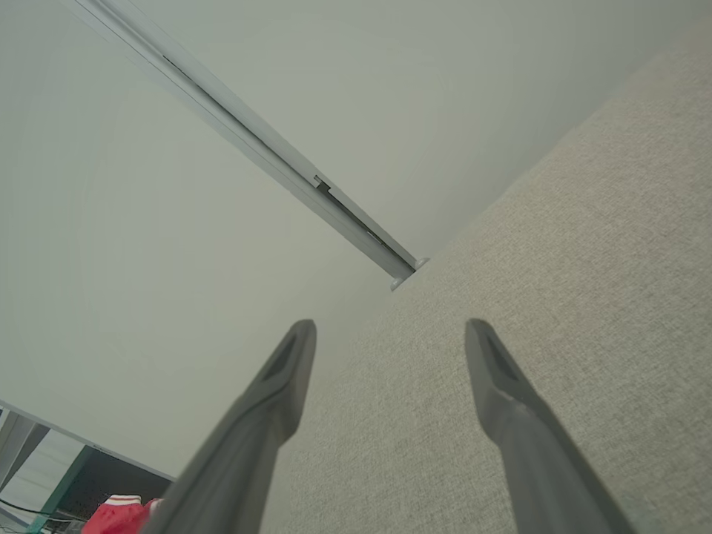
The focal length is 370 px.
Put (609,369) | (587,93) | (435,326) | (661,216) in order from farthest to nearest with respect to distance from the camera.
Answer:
(587,93), (435,326), (661,216), (609,369)

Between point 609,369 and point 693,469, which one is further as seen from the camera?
point 609,369

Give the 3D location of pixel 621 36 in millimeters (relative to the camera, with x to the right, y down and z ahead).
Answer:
(410, -359, 552)

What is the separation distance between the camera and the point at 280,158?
0.699 metres

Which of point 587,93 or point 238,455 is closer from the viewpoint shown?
point 238,455

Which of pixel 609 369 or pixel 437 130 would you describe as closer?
pixel 609 369

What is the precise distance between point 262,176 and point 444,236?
1.196 ft

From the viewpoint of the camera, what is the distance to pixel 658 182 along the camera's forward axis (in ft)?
0.720

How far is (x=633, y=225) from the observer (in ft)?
0.695

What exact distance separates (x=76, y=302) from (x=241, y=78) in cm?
61.9

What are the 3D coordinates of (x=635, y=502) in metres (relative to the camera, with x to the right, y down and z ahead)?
(0.108, 0.091, 0.125)

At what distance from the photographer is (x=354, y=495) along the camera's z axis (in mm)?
246

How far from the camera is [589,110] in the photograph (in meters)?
0.602

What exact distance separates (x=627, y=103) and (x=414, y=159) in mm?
376

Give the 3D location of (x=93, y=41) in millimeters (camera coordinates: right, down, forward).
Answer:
(-416, -358, 627)

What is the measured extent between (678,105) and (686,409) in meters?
0.242

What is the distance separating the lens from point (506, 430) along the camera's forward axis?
75 millimetres

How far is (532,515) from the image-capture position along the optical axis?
0.060 metres

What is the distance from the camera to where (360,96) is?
62.6cm

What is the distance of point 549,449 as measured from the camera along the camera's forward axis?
63 mm

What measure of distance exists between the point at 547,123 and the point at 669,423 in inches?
24.07

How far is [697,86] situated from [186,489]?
15.15 inches

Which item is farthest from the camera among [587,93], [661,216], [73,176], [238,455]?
[73,176]
